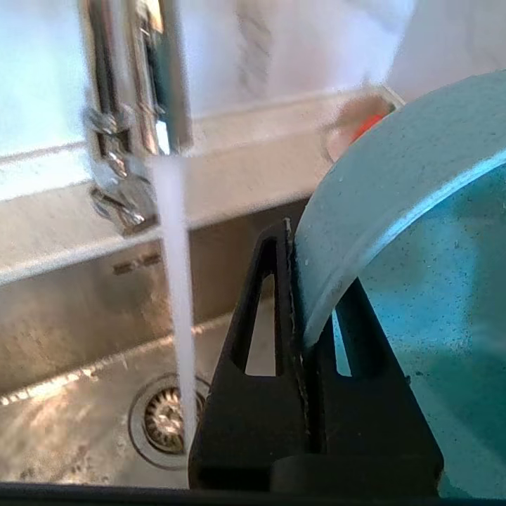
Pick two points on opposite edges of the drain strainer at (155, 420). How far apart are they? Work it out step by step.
Physical span ≈ 10.2 cm
Endpoints: (151, 381), (161, 467)
Apparent span = √((161 − 151)² + (467 − 381)²) = 87 px
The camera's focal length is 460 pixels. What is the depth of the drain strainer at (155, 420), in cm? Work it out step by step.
Depth = focal length × physical span / apparent span = 460 × 10.2 / 87 = 53.9 cm
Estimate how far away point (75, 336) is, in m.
0.521
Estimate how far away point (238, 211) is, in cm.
49.6
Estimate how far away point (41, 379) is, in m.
0.552
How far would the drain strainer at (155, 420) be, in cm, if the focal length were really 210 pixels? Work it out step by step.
Depth = focal length × physical span / apparent span = 210 × 10.2 / 87 = 24.6 cm
